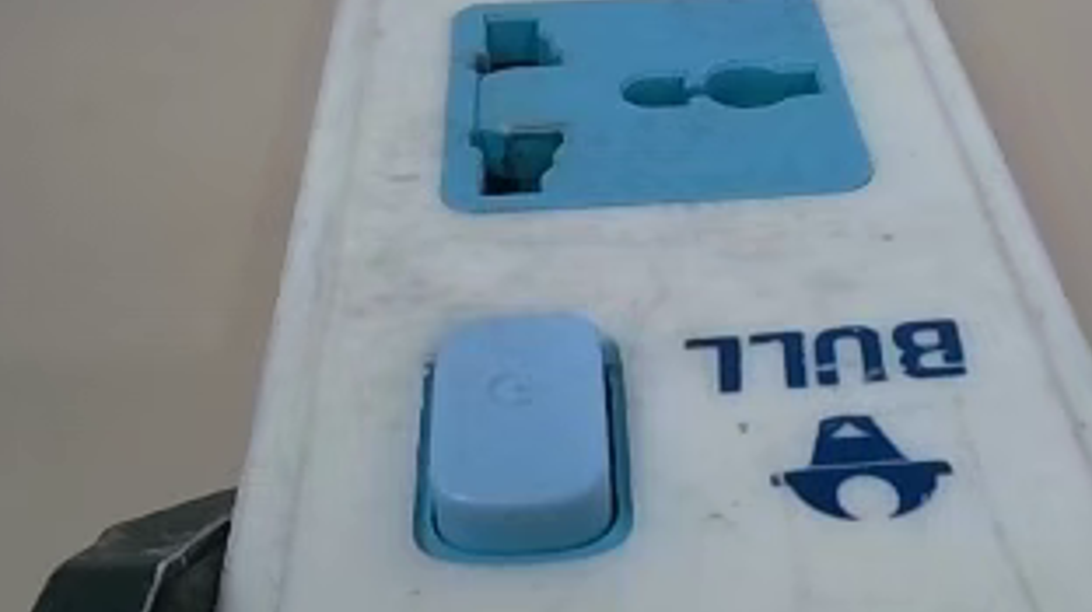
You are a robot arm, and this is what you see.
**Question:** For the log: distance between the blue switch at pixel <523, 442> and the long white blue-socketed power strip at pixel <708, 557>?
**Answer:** They're about 12 mm apart.

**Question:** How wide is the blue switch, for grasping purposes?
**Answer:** About 11 mm, judging by the image.

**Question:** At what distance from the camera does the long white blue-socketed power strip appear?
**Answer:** Roughly 77 mm.

